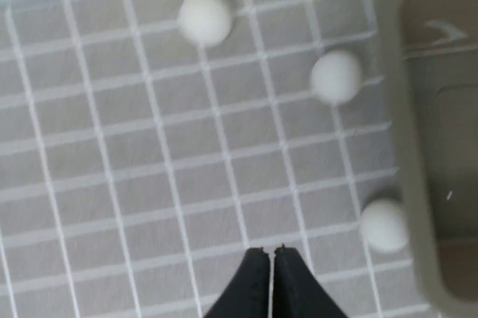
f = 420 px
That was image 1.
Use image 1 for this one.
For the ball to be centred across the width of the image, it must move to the left.
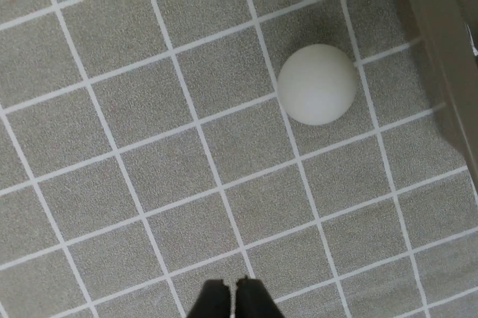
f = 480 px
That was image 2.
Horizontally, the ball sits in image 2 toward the right.
